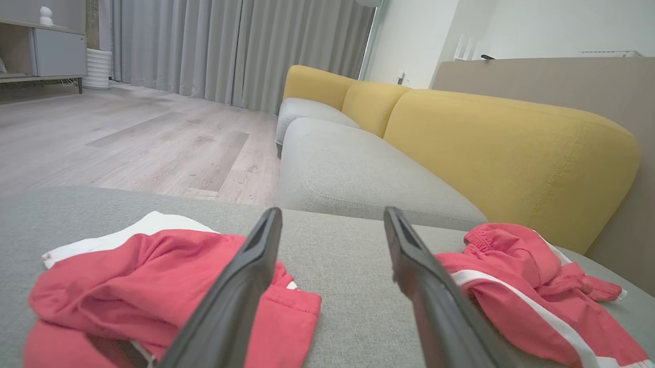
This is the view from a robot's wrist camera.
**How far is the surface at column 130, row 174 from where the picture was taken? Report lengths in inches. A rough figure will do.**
45 inches.

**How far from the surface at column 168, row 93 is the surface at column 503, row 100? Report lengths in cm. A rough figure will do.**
340 centimetres.

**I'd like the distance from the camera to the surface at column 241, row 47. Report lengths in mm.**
3178 millimetres.

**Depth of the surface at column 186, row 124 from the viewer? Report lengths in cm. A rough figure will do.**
208 centimetres.

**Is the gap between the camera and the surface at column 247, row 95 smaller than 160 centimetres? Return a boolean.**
False

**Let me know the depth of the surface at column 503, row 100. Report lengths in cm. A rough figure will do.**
92 centimetres.

